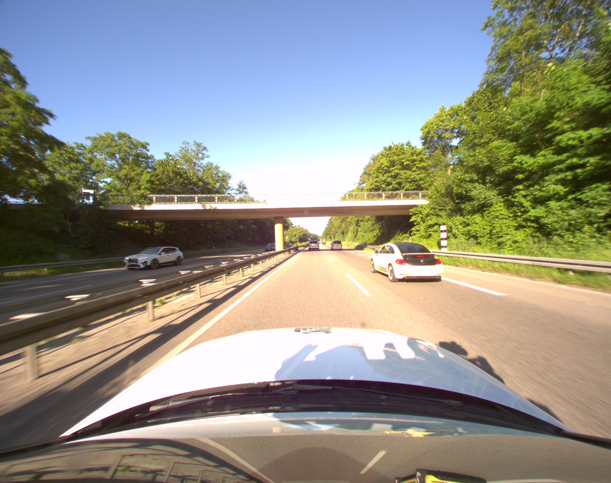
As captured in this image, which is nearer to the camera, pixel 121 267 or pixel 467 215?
pixel 467 215

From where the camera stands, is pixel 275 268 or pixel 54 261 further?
pixel 54 261

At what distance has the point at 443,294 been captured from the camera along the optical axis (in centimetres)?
641

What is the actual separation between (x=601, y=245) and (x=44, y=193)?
34.4 metres

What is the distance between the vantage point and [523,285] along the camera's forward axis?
7.41m

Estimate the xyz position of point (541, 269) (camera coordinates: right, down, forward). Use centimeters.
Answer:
(837, 104, 827)

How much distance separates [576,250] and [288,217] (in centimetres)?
2545

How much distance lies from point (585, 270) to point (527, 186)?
276 inches

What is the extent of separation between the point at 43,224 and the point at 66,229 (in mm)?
6938

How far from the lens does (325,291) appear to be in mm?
6907

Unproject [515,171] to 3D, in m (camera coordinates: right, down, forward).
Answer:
(13.68, -4.49, 15.18)

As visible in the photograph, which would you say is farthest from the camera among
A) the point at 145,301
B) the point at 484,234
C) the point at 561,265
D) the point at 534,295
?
the point at 484,234

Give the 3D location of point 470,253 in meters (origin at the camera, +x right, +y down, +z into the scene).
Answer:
(8.63, 0.68, 12.28)

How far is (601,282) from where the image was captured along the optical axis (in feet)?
21.4

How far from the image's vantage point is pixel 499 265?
10037 millimetres

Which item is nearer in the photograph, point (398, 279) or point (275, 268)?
point (398, 279)

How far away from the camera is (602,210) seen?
27.8 feet

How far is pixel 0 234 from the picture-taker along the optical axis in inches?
636

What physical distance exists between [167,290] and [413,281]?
261 inches

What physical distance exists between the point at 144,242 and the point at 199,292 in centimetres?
3052

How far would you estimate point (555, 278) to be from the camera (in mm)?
7767

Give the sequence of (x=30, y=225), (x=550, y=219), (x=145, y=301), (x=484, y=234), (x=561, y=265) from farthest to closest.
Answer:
(x=30, y=225)
(x=484, y=234)
(x=550, y=219)
(x=561, y=265)
(x=145, y=301)

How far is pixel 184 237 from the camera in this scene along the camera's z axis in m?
36.7
